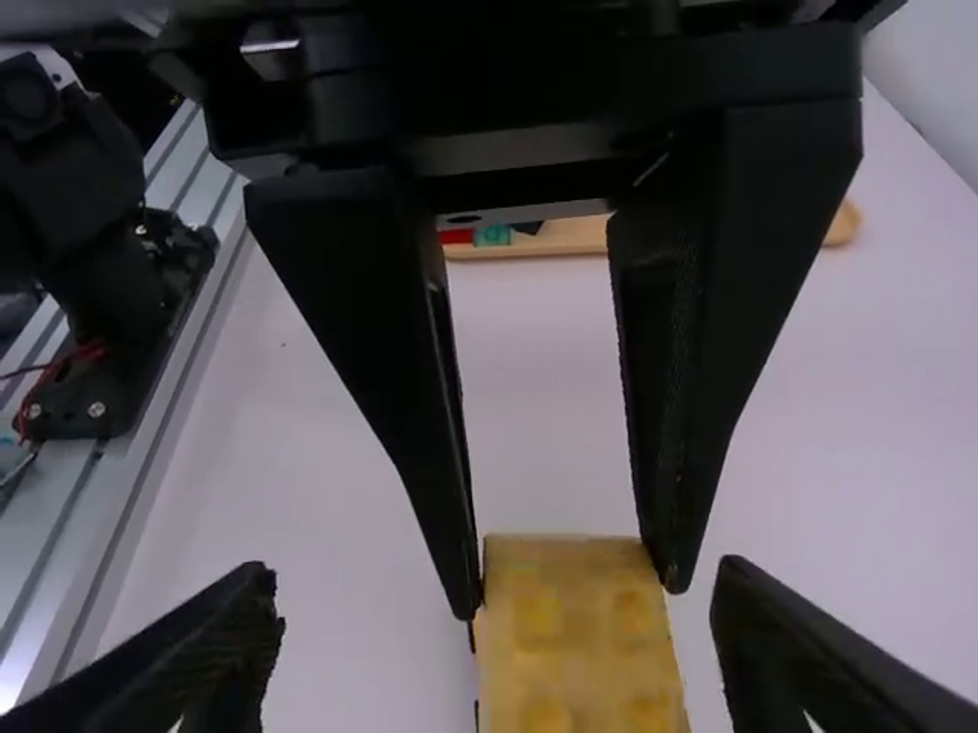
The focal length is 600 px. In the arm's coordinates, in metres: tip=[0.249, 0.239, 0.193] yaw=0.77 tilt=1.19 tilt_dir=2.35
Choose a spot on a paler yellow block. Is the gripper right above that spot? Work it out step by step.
Paler yellow block: pixel (575, 655)
Spot straight below the gripper: (497, 616)
Error right in the picture: about 0.013 m
Error up in the picture: about -0.007 m
Picture right, in the arm's axes = (cos(yaw), sin(yaw)) = (cos(0.77), sin(0.77)) = (0.718, 0.696)
Picture up, in the arm's axes = (-sin(yaw), cos(yaw)) = (-0.696, 0.718)
Move = error right * picture right + error up * picture up = 0.013 * (0.718, 0.696) + (-0.007) * (-0.696, 0.718) = (0.014, 0.004) m
New position = tip + move = (0.249, 0.239) + (0.014, 0.004) = (0.263, 0.243) m
Length of the move = sqrt(0.014^2 + 0.004^2) = 0.015 m
Lined up (within 0.02 m)? 0.015 < 0.02, so yes
